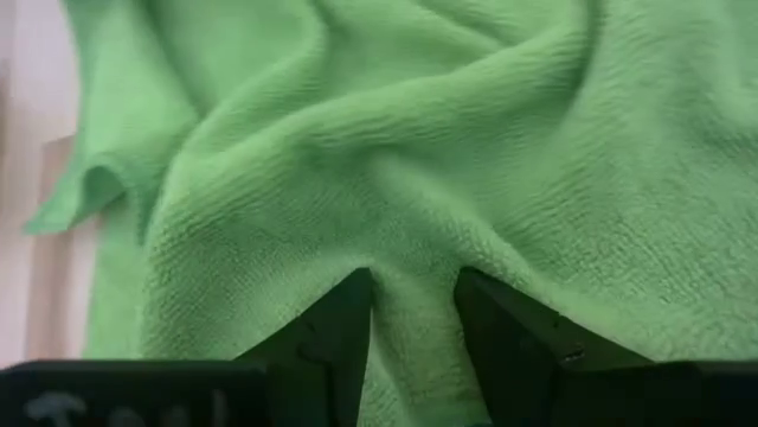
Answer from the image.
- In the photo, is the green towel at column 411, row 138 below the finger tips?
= no
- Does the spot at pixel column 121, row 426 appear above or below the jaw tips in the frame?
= below
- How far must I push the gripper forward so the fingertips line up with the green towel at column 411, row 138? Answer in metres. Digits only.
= 0.011
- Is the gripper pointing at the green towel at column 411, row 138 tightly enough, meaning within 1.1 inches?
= no
